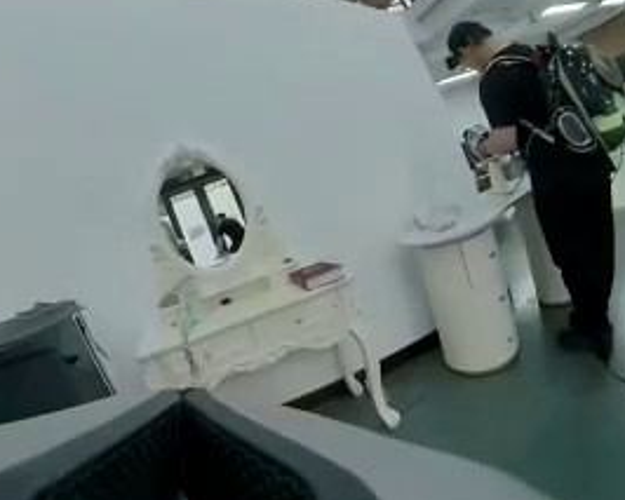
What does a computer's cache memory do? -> It keeps frequently used data close to the processor so that it can be reached quickly.
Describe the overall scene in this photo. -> The photo is a tilted view of a bright room with pale walls and a green floor. An ornate piece of furniture stands against the wall, and a counter with a rounded end is further right. Someone in dark clothes stands at the counter, busy with something in their hands.
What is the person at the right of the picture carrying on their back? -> It is a backpack.
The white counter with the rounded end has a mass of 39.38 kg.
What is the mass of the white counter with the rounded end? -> 39.38 kg
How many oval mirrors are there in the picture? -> One
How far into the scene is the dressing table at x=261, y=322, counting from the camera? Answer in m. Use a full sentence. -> The distance from the camera to the dressing table at x=261, y=322 is 1.50 meters.
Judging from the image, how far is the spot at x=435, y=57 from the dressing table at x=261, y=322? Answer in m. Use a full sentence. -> A straight line from the spot at x=435, y=57 to the dressing table at x=261, y=322 would be 4.40 meters long.
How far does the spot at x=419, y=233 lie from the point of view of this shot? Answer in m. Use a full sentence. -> As far as I can tell, the spot at x=419, y=233 is 1.93 meters from the camera.
